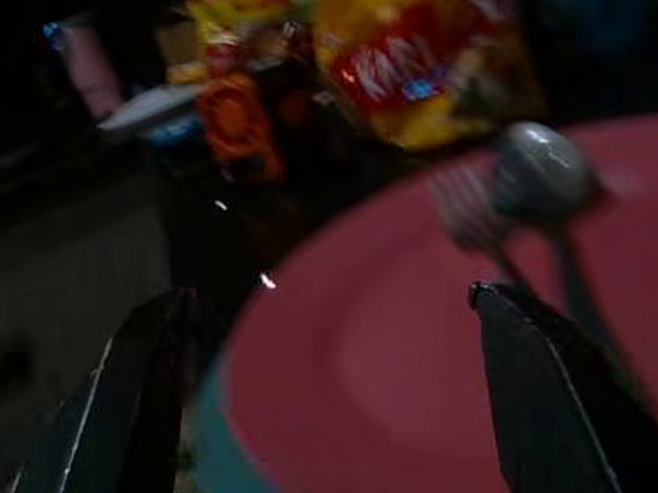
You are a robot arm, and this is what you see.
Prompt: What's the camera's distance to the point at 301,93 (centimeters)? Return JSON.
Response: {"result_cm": 54.6}

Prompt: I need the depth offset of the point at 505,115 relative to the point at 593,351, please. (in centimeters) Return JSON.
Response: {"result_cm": 36.8}

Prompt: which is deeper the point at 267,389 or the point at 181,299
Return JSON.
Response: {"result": "point at 267,389"}

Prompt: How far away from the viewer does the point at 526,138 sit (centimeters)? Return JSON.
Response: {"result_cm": 30.3}

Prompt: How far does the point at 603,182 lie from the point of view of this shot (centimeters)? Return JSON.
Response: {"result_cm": 28.9}

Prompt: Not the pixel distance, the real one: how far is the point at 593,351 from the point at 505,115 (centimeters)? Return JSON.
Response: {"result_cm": 39.0}

